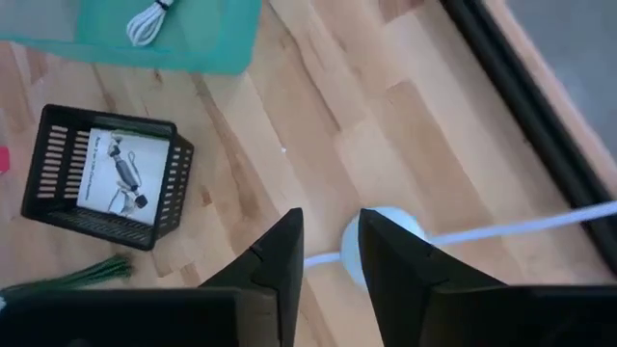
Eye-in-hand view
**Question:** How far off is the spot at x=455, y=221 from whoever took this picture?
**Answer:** 25.7 cm

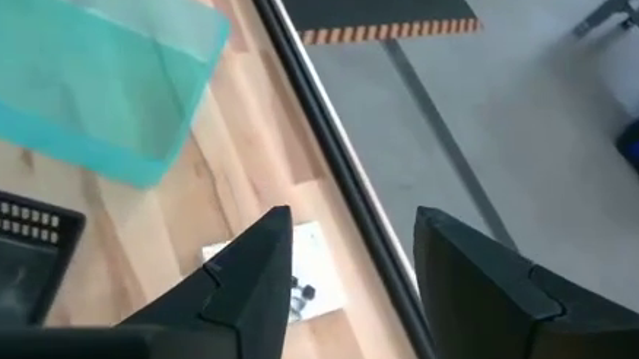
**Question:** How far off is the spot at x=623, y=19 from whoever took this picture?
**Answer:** 295.5 cm

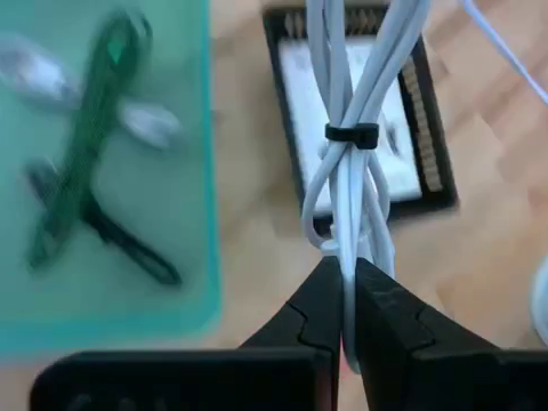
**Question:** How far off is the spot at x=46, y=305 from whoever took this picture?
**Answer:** 24.9 cm

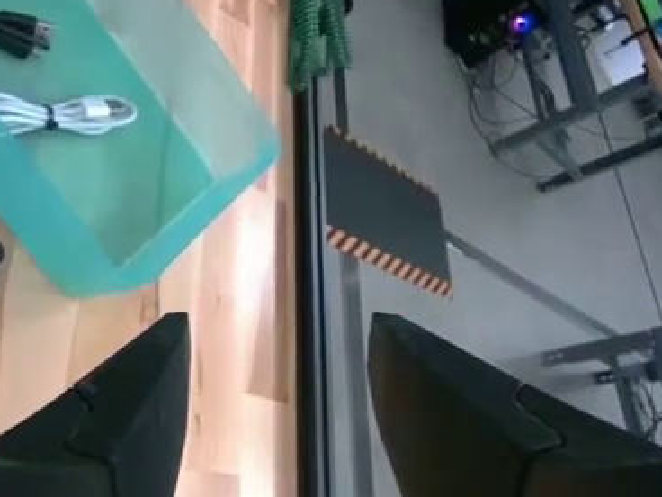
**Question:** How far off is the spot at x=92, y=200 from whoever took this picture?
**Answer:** 36.0 cm

